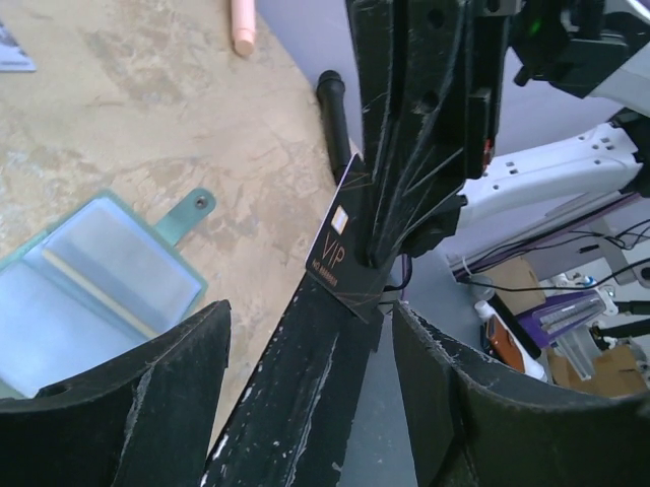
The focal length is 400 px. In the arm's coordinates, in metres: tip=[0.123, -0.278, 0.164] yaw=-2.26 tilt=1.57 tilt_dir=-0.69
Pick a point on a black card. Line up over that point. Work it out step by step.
Black card: pixel (337, 264)
Where the gripper would land: (122, 412)
Gap right in the image: about 0.012 m
Gap up in the image: about 0.028 m
Image right, in the arm's axes = (cos(yaw), sin(yaw)) = (cos(-2.26), sin(-2.26)) = (-0.636, -0.772)
Image up, in the arm's axes = (-sin(yaw), cos(yaw)) = (0.772, -0.636)
Move = gap right * image right + gap up * image up = 0.012 * (-0.636, -0.772) + 0.028 * (0.772, -0.636) = (0.014, -0.027) m
Target = tip + move = (0.123, -0.278) + (0.014, -0.027) = (0.137, -0.305) m
Length of the move = sqrt(0.014^2 + (-0.027)^2) = 0.030 m
Lined up to begin with (within 0.02 m)? 0.030 >= 0.02, so no
